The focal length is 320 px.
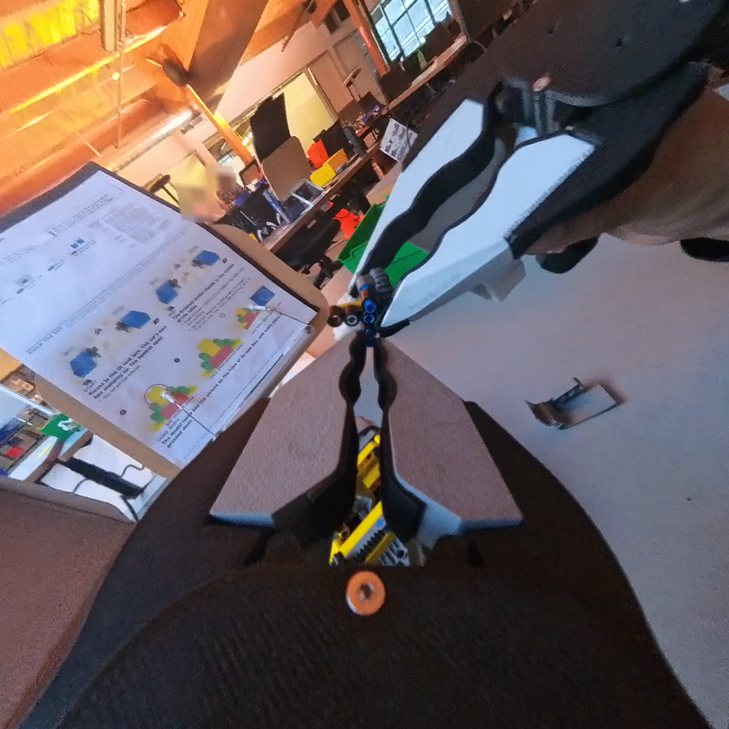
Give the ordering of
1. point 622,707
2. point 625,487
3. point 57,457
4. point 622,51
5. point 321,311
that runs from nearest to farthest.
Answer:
point 622,707 → point 622,51 → point 625,487 → point 321,311 → point 57,457

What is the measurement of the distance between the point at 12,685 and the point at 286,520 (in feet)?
1.621

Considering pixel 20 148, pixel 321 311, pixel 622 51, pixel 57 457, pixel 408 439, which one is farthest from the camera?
pixel 20 148

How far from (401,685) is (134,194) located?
67.4 centimetres

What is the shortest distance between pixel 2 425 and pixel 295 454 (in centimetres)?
683.9

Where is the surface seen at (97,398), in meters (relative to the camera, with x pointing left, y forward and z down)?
(0.324, 0.394, 0.042)

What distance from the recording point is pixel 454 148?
147 millimetres

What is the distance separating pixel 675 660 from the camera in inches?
5.46

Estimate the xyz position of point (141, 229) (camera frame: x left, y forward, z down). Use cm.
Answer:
(33.0, 48.5, -20.0)

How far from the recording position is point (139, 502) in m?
0.615

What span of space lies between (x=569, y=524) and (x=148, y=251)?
0.574 metres

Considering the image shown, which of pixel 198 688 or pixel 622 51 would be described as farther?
pixel 622 51

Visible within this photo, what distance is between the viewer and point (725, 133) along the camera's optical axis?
124mm

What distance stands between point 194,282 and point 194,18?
6502mm

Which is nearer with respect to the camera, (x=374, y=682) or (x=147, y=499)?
(x=374, y=682)

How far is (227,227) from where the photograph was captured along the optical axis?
1.685 feet

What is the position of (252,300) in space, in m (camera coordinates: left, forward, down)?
(0.169, 0.489, -0.097)

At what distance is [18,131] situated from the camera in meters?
4.257

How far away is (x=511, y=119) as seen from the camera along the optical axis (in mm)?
144

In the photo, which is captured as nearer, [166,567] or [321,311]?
[166,567]

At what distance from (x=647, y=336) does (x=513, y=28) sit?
22.5 centimetres

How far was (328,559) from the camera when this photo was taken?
213mm

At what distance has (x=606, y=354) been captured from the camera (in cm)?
25.6
